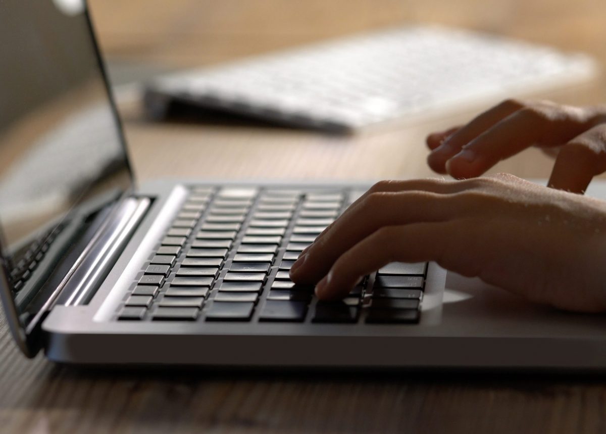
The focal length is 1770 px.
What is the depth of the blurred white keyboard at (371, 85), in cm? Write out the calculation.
Endpoints: (151, 88), (594, 63)
Physical size ≈ 28.3 cm
Apparent size = √((594 − 151)² + (88 − 63)²) = 444 px
Depth = focal length × physical size / apparent size = 1770 × 28.3 / 444 = 112.8 cm
